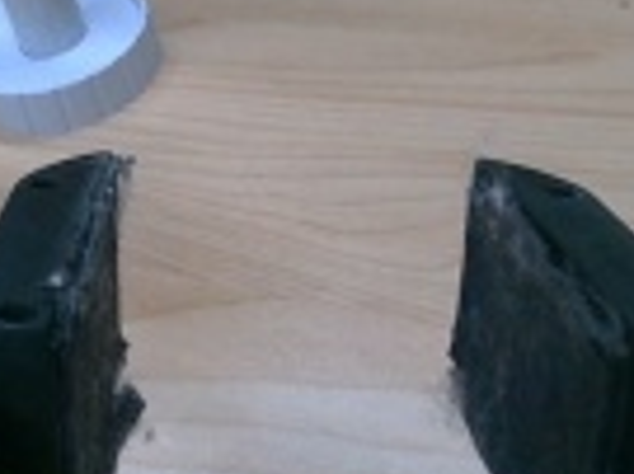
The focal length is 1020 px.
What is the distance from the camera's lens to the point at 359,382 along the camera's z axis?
0.211 m

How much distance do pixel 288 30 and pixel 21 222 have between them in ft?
0.701

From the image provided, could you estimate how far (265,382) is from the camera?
0.213 m

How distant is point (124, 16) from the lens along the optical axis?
0.288 meters

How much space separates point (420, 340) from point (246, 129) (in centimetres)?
8.2

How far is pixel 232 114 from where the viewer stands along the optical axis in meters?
0.273

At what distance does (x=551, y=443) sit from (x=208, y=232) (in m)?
0.163

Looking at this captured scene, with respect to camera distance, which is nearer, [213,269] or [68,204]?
[68,204]

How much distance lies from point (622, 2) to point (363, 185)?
96mm

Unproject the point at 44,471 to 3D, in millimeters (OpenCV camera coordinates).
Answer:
(-21, 18, 77)

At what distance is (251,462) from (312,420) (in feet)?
0.049

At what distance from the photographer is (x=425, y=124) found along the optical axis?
0.261 meters

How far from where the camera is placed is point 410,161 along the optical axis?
0.829 feet

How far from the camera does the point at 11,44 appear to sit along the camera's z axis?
285 mm

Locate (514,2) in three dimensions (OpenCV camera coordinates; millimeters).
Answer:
(54, -66, 291)

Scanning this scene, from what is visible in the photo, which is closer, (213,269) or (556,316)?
(556,316)

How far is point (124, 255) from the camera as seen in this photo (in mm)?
241

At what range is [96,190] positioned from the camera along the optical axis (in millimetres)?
97

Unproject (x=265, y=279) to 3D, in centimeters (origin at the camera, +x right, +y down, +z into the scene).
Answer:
(-1.2, 0.9, 23.2)

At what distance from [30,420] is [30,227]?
20mm
